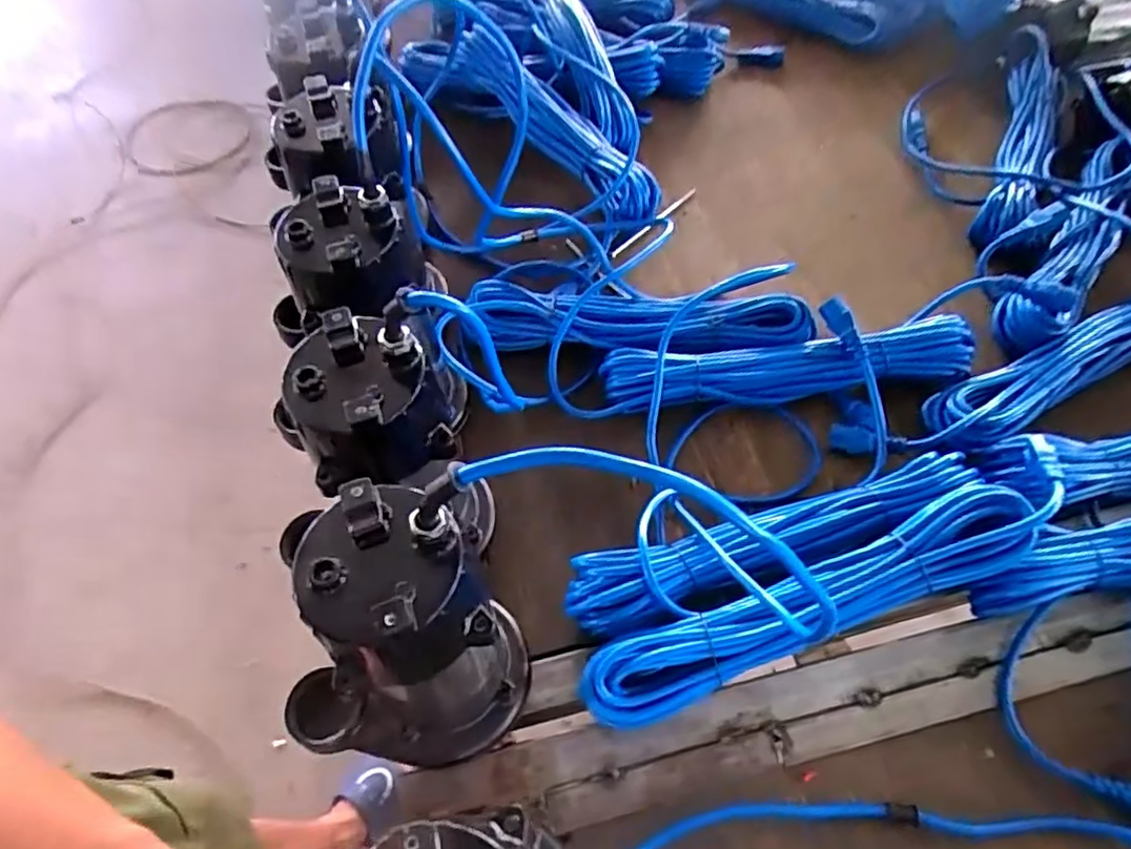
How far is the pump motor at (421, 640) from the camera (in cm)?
41.5
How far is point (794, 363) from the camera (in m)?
0.628
